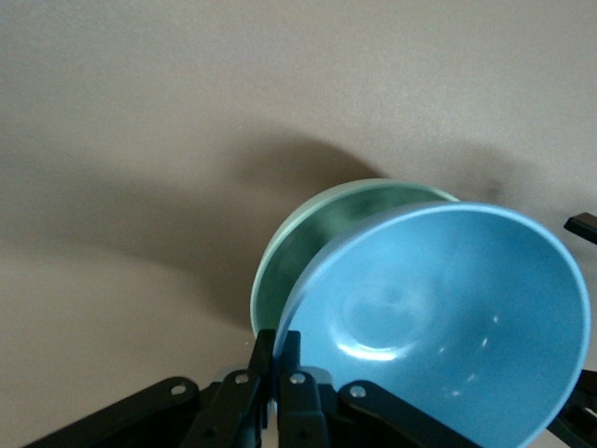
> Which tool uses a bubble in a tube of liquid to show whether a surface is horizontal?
A spirit level
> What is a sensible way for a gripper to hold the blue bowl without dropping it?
Grip the rim firmly but gently
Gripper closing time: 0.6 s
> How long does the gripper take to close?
The gripper takes 0.6 s to close.
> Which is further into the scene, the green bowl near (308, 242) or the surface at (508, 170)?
Comparing the surface at (508, 170) and the green bowl near (308, 242), the more distant object is the surface at (508, 170).
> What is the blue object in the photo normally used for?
Holding or serving food
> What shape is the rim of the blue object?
Round
